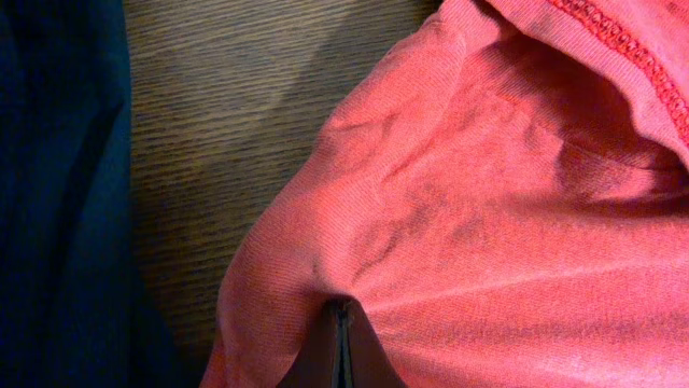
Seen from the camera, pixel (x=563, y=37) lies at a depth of 93 millimeters.
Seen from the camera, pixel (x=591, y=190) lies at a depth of 104 millimeters.
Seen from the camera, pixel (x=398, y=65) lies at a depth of 96 millimeters.
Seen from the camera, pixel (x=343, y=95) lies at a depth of 110 millimeters.
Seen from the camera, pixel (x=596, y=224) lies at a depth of 100 millimeters.
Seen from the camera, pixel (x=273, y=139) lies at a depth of 109 millimeters.
